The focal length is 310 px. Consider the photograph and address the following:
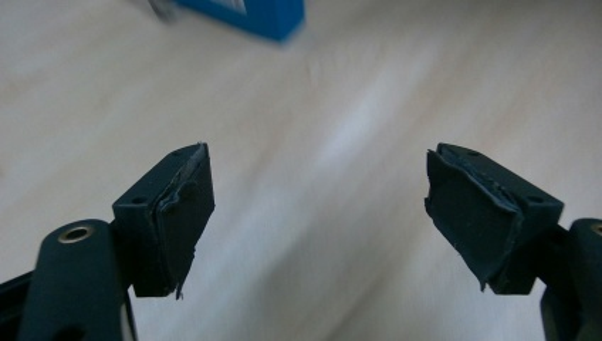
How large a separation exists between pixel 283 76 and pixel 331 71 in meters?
0.027

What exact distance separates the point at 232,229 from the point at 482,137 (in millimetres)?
121

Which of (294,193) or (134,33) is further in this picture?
(134,33)

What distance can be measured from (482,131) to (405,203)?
0.054 m

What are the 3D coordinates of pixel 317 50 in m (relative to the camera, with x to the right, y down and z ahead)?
(0.010, -0.072, 0.183)

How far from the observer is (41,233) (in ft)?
0.462

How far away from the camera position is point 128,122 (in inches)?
6.68

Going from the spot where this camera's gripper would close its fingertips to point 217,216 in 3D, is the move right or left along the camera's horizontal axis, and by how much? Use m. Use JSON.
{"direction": "left", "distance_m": 0.041}

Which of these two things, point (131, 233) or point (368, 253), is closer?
point (131, 233)

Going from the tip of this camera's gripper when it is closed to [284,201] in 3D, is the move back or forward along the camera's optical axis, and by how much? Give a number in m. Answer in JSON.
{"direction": "forward", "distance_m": 0.029}

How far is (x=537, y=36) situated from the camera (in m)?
0.170

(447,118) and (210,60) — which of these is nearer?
(447,118)

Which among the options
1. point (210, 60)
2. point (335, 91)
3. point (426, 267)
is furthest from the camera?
point (210, 60)

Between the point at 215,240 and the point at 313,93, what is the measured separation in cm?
9.1

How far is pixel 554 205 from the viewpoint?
61 mm

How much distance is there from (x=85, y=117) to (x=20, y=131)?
38 mm

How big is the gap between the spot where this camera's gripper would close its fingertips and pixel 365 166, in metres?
0.041

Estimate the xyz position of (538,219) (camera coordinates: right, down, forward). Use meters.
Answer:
(0.049, 0.010, 0.063)

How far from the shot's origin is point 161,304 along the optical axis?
12.0 cm

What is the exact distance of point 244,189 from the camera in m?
0.141

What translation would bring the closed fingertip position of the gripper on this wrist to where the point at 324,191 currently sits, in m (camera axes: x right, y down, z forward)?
(0.006, 0.014, 0.029)

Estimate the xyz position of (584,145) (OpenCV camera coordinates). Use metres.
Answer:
(0.125, -0.011, 0.134)

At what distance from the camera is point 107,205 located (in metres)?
0.144

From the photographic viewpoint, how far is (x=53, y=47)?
0.213m

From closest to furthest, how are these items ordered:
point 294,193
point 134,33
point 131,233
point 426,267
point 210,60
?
point 131,233, point 426,267, point 294,193, point 210,60, point 134,33

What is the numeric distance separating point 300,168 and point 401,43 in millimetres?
100

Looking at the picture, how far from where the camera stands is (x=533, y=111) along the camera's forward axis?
0.479 feet
